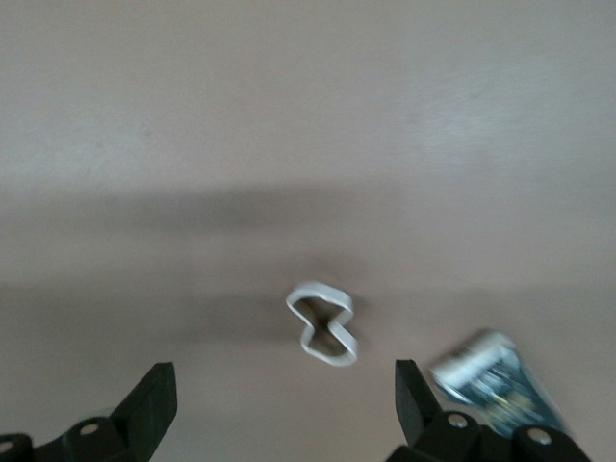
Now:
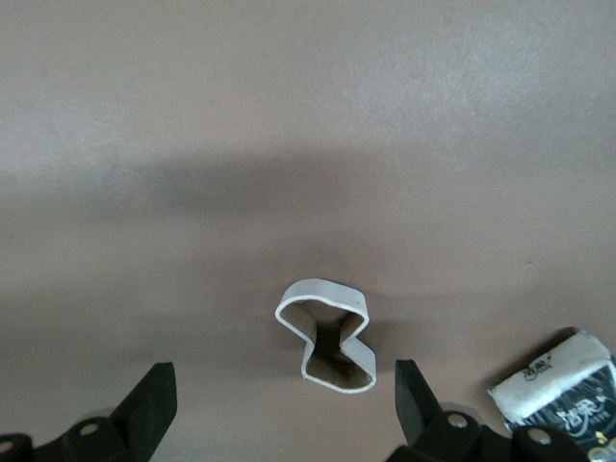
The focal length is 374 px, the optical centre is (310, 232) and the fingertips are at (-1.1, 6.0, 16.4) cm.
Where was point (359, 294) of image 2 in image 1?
[347, 294]
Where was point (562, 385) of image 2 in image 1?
[480, 366]
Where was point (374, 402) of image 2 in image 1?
[354, 375]
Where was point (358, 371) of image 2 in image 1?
[344, 349]
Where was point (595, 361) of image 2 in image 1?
[503, 351]
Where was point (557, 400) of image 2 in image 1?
[476, 376]
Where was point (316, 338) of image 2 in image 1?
[315, 323]
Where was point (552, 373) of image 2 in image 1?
[473, 357]
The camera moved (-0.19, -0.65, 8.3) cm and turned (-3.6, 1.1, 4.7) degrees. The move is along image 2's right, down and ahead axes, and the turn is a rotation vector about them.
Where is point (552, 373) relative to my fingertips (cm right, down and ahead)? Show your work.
Match in image 1: (473, 357)
Lens distortion: small
Corrected for the turn = (473, 357) rotated by (3.6, -1.1, -4.7) degrees = (470, 317)
Parallax in x = 470 - 552 = -82 px
Pixels from centre = 470 - 310 = 160 px
Depth = (focal length * move right - pixels from centre * move ahead) / parallax = (374 * (-0.19) - 160 * 8.3) / (-82) = (-71.06 - 1328) / (-82) = -1399.06 / (-82) = 17.1 cm
Right of the camera ≈ 11.2 cm
Down from the camera ≈ 6.6 cm
From the fingertips = (right, down, depth) - fingertips = (11.2, 6.6, 17.1) - (-1.1, 6.0, 16.4) = (12.3, 0.6, 0.7) cm
Would closing now pinch that exact spot? no
